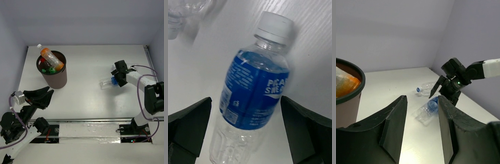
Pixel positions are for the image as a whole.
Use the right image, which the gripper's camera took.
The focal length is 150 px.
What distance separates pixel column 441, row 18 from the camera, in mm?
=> 987
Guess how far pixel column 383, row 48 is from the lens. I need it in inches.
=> 33.4
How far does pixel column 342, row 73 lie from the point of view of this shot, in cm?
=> 33.4
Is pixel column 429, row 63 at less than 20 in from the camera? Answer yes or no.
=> no
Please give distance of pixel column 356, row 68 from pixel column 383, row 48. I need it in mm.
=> 492
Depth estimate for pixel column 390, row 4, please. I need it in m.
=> 0.735
